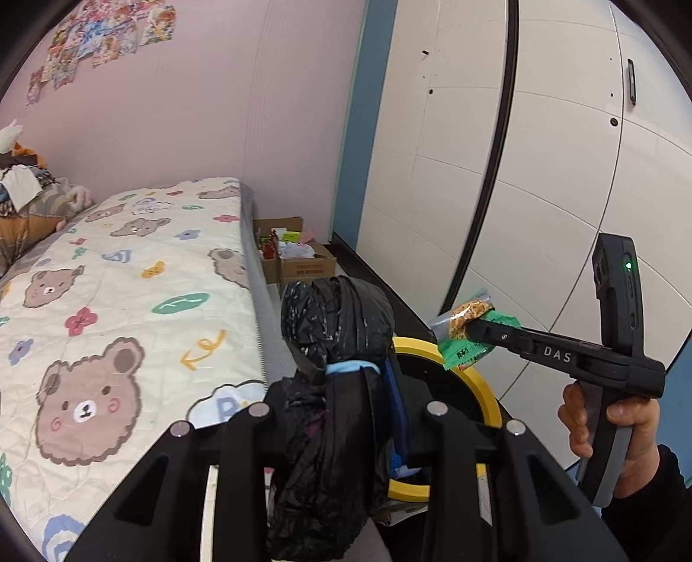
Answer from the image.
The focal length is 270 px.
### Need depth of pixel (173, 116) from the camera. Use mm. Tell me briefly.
Estimated at 1016mm.

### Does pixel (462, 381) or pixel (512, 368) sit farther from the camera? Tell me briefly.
I think pixel (512, 368).

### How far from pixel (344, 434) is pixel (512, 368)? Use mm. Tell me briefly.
I get 843mm.

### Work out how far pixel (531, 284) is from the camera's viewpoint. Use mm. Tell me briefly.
Depth: 629mm.

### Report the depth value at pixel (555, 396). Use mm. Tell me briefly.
That's 555mm.

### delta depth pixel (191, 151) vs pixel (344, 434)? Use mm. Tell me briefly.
Pixel (191, 151) is farther by 1114mm.

